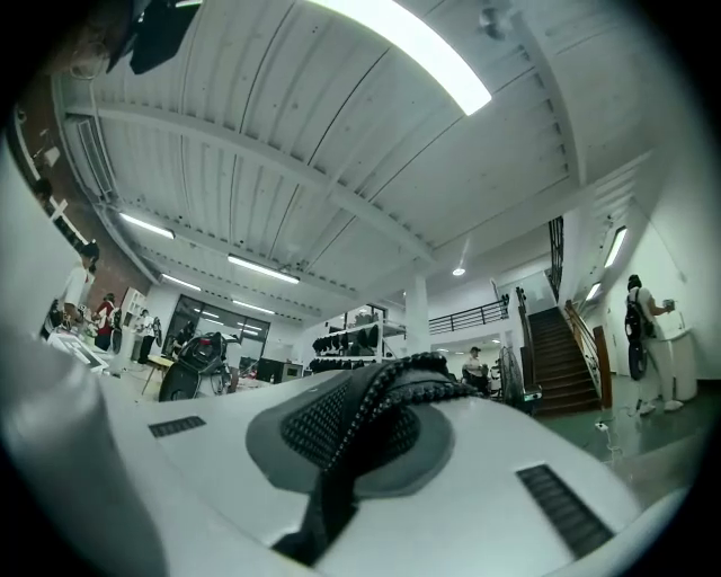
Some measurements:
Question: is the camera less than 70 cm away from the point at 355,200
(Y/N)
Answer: N.

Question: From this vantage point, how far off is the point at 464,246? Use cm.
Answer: The camera is 198.3 cm from the point at 464,246.

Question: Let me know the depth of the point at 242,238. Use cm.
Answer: Roughly 239.4 cm.

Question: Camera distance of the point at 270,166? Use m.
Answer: Its depth is about 1.205 m.

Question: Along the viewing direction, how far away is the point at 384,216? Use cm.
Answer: Maybe 183.9 cm.

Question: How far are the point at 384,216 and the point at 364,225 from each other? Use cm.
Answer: 32.2 cm

